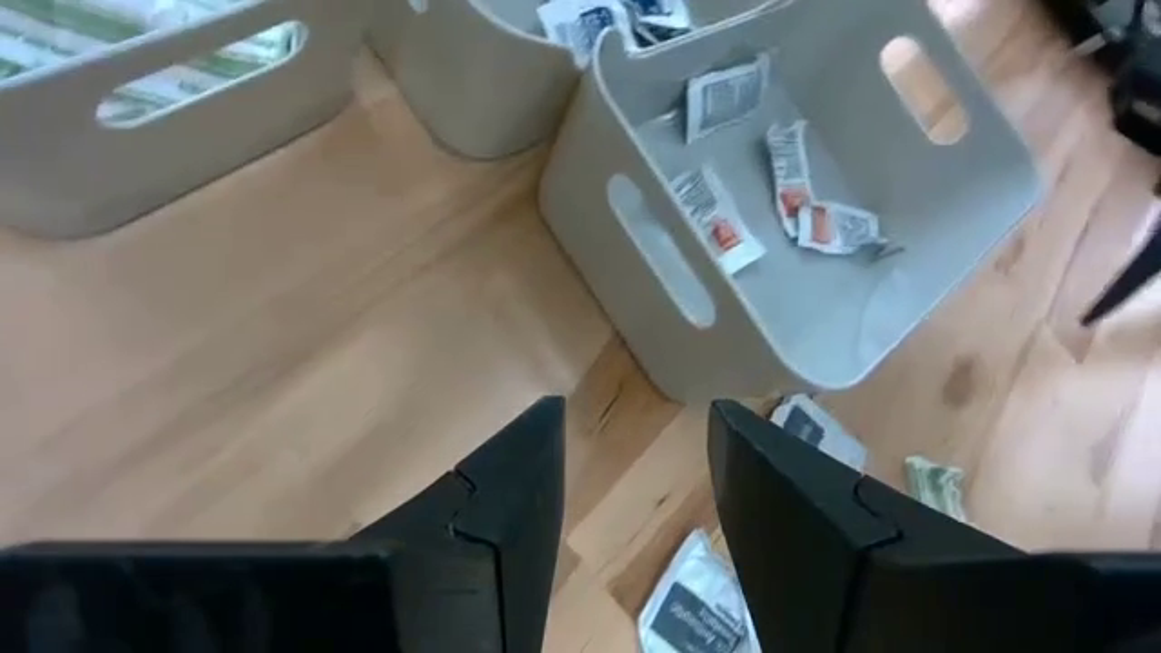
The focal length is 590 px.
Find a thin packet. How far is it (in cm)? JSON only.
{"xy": [699, 189], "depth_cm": 28.4}
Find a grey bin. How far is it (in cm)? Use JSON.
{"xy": [791, 325], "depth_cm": 28.1}
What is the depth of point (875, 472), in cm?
28.2
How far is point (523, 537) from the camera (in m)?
0.069
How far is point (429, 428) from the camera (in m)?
0.209
